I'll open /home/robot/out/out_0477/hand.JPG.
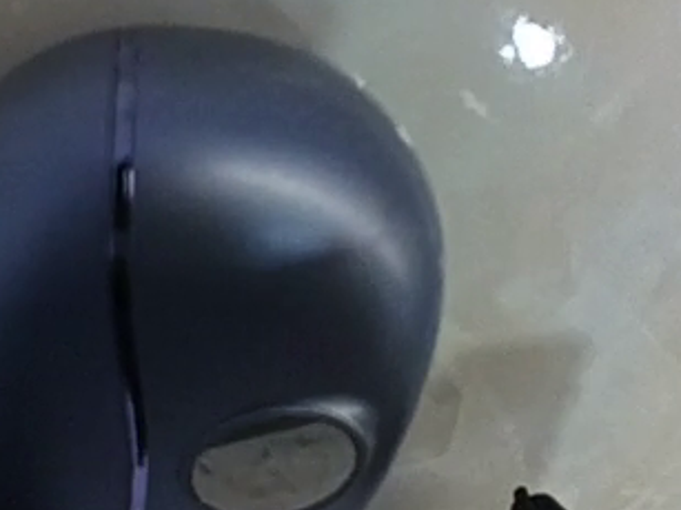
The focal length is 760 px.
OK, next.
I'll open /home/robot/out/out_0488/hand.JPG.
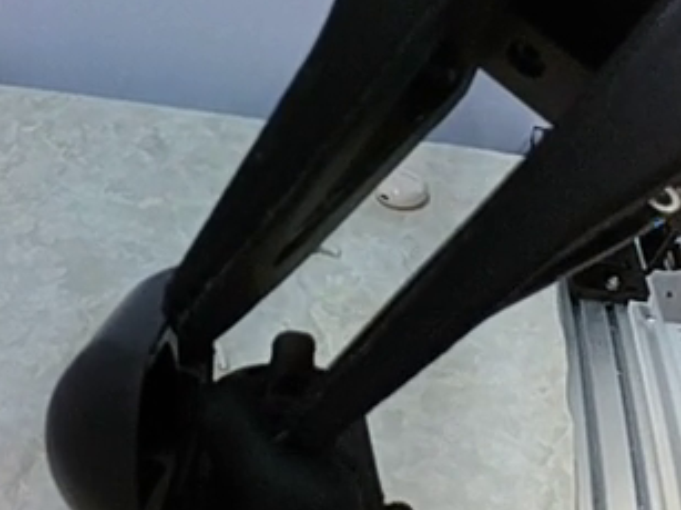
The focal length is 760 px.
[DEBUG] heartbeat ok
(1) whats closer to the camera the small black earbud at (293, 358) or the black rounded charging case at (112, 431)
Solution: the black rounded charging case
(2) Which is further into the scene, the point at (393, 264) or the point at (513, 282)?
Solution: the point at (393, 264)
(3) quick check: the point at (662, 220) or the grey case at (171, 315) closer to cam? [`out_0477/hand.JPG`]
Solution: the grey case at (171, 315)
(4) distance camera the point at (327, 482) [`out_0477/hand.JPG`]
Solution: 2.6 inches
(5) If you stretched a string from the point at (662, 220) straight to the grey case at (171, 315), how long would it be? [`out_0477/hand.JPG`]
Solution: 2.7 inches
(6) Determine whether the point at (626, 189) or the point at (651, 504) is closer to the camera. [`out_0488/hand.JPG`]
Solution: the point at (626, 189)
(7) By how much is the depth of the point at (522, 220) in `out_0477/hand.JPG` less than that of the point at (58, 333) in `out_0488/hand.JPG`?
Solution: 16.7 inches
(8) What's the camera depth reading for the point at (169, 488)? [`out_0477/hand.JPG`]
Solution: 2.4 inches
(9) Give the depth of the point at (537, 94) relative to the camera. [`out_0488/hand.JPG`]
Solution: 5.0 inches
